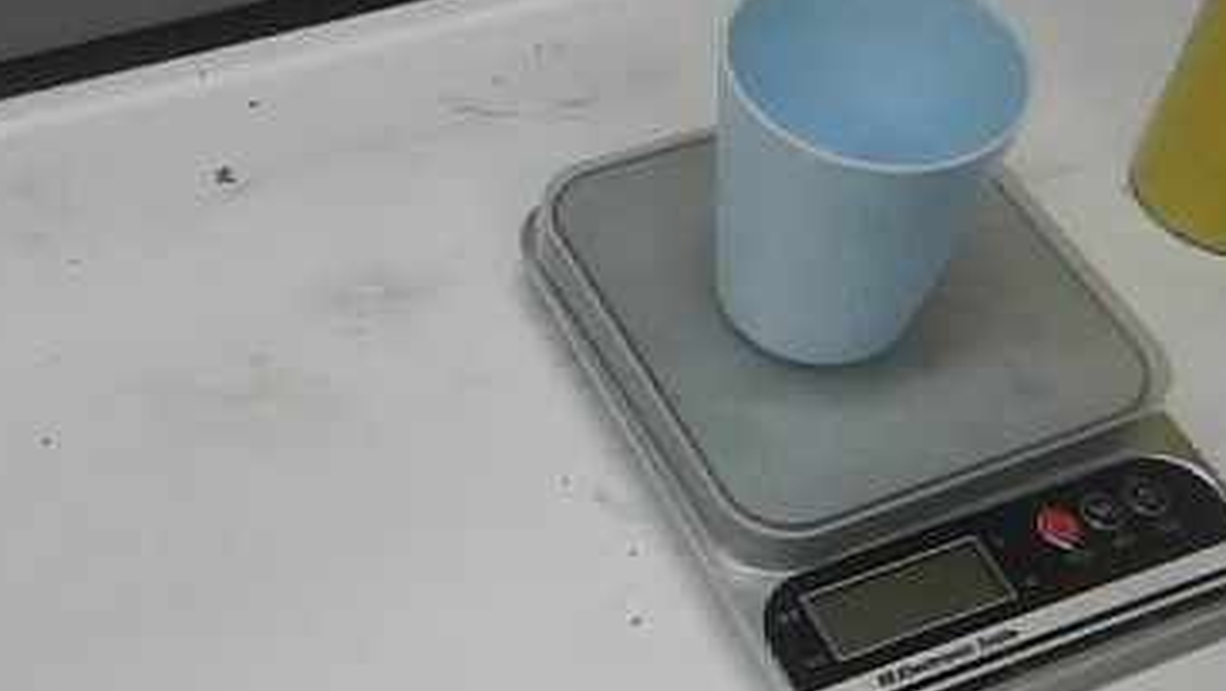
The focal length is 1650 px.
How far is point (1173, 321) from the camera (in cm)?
52.3
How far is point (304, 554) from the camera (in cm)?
45.1
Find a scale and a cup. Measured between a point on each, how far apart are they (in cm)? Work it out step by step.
Scale: at (951, 534), depth ≈ 44.1 cm
Cup: at (877, 82), depth ≈ 43.3 cm
Offset across the image ≈ 12.0 cm
Depth offset = 44.1 − 43.3 = 0.8 cm
Straight-line distance = √(offset across the image² + depth offset²) = √(12.0² + 0.8²) = 12.0 cm
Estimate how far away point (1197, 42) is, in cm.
51.5
